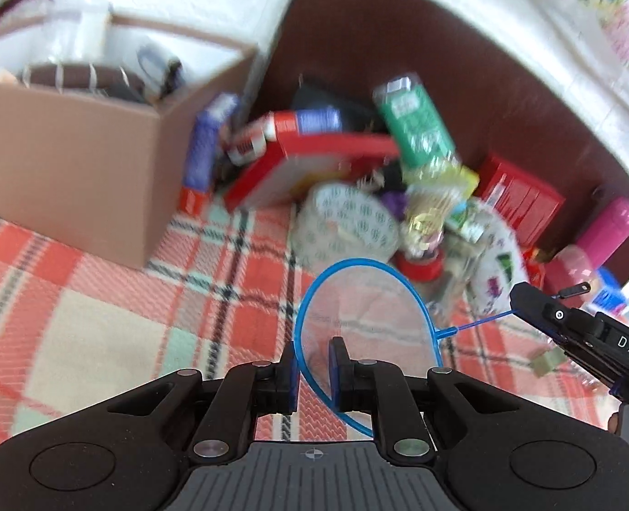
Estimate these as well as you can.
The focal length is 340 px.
| estimated depth of the dark brown board seen at (x=412, y=49) (m) | 0.325 |
| camera depth of the cardboard box seen at (x=70, y=154) (m) | 0.152 |
| the surface at (x=517, y=188) distance from lens (m) | 0.392 |
| range to the checked red-and-cream mat seen at (x=92, y=323) (m) | 0.179 |
| depth at the surface at (x=159, y=260) (m) | 0.232 |
| 3D distance between the checked red-and-cream mat seen at (x=92, y=323) and the cardboard box seen at (x=70, y=154) (m) | 0.104 |
